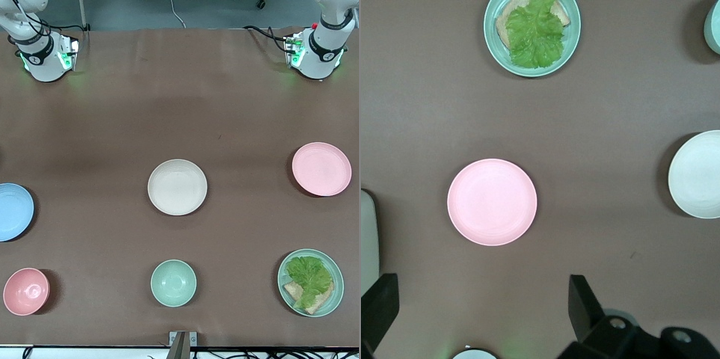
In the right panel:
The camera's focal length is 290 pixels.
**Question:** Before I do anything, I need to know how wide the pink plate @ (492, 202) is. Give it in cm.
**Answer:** ~20.0 cm

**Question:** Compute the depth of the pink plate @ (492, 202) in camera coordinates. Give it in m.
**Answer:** ~0.663 m

